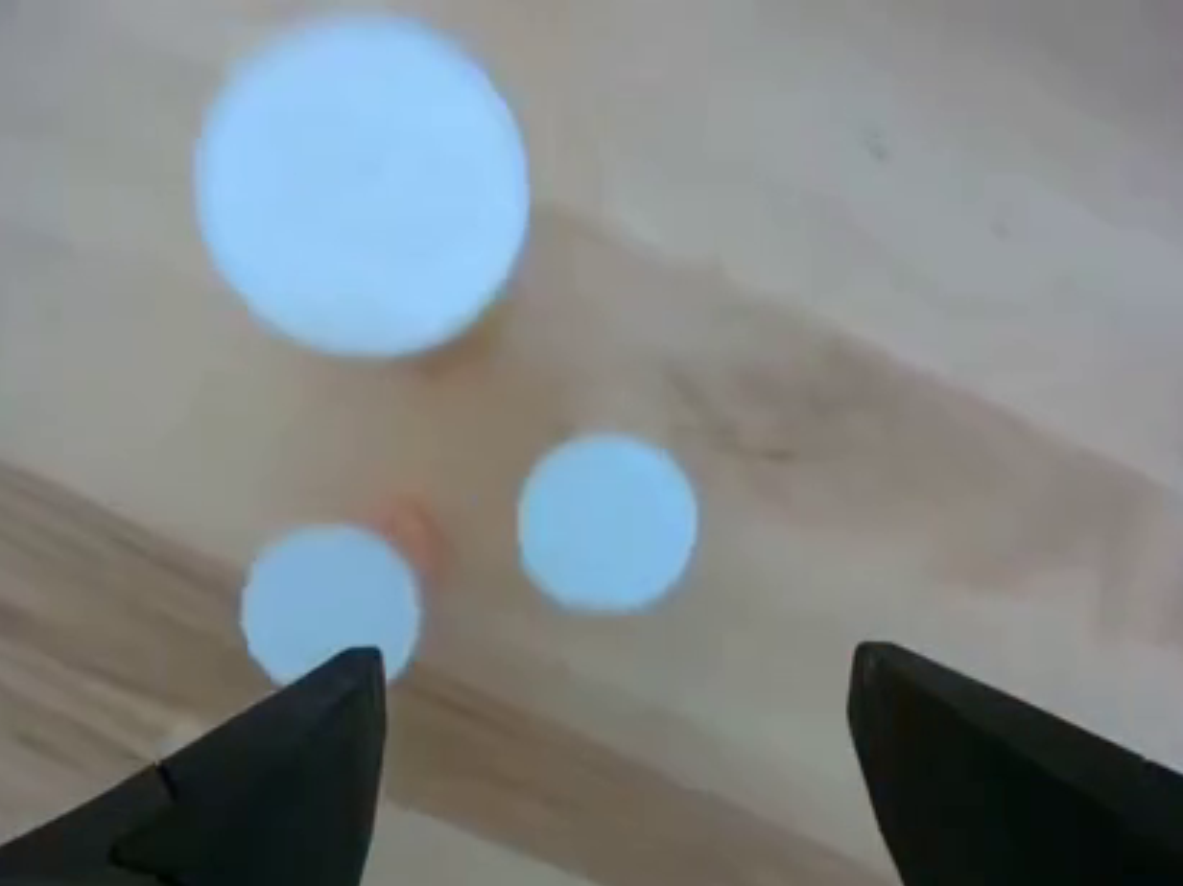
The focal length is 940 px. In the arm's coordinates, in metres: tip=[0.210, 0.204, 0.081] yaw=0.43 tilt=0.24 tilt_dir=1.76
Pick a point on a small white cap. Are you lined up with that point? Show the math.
Small white cap: pixel (335, 591)
Where the gripper would land: (589, 631)
Offset right in the image ≈ -0.038 m
Offset up in the image ≈ 0.006 m
Image right, in the arm's axes = (cos(yaw), sin(yaw)) = (cos(0.43), sin(0.43)) = (0.909, 0.417)
Image up, in the arm's axes = (-sin(yaw), cos(yaw)) = (-0.417, 0.909)
Move = offset right × image right + offset up × image up = -0.038 × (0.909, 0.417) + 0.006 × (-0.417, 0.909) = (-0.037, -0.010) m
Goal = tip + move = (0.210, 0.204) + (-0.037, -0.010) = (0.173, 0.194) m
Length of the move = √((-0.037)² + (-0.010)²) = 0.038 m
Lined up (within 0.02 m)? 0.038 ≥ 0.02, so no
